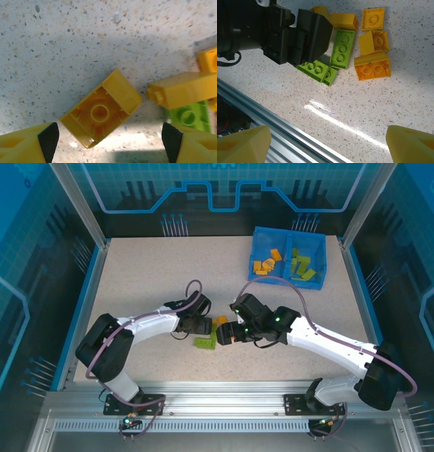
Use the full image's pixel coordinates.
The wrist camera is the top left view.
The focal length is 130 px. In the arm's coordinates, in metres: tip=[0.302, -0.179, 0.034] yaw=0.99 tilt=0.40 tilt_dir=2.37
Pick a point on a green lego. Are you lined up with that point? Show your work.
Green lego: at (190, 117)
Spot straight below the gripper: (110, 128)
Gap right in the image ≈ 0.069 m
Gap up in the image ≈ 0.002 m
Image right, in the arm's axes = (cos(yaw), sin(yaw)) = (cos(0.99), sin(0.99)) = (0.549, 0.836)
Image up, in the arm's axes = (-sin(yaw), cos(yaw)) = (-0.836, 0.549)
Move = gap right * image right + gap up * image up = 0.069 * (0.549, 0.836) + 0.002 * (-0.836, 0.549) = (0.036, 0.059) m
Target = tip + move = (0.302, -0.179) + (0.036, 0.059) = (0.338, -0.120) m
Length of the move = sqrt(0.036^2 + 0.059^2) = 0.069 m
Lined up (within 0.02 m)? 0.069 >= 0.02, so no
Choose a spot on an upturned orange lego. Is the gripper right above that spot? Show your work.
Upturned orange lego: at (101, 113)
Spot straight below the gripper: (110, 128)
Gap right in the image ≈ -0.006 m
Gap up in the image ≈ 0.009 m
Image right, in the arm's axes = (cos(yaw), sin(yaw)) = (cos(0.99), sin(0.99)) = (0.549, 0.836)
Image up, in the arm's axes = (-sin(yaw), cos(yaw)) = (-0.836, 0.549)
Move = gap right * image right + gap up * image up = -0.006 * (0.549, 0.836) + 0.009 * (-0.836, 0.549) = (-0.011, 0.000) m
Target = tip + move = (0.302, -0.179) + (-0.011, 0.000) = (0.291, -0.179) m
Length of the move = sqrt((-0.011)^2 + 0.000^2) = 0.011 m
Lined up (within 0.02 m)? 0.011 < 0.02, so yes
